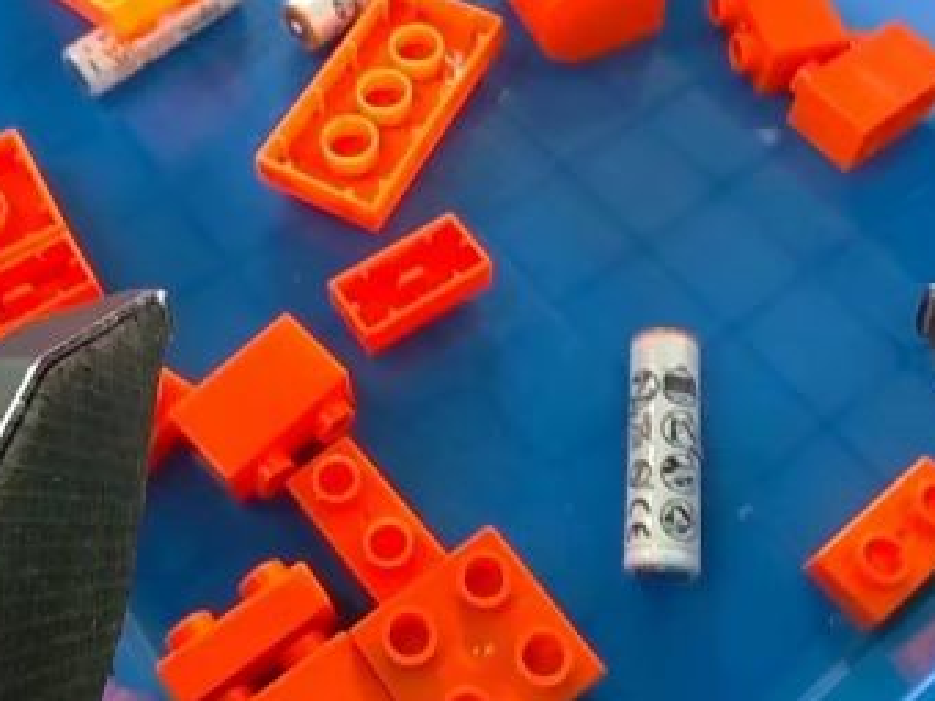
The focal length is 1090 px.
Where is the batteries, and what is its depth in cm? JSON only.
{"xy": [669, 449], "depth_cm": 19.2}
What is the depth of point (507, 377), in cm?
21.2
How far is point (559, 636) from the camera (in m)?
0.166
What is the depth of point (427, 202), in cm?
23.3
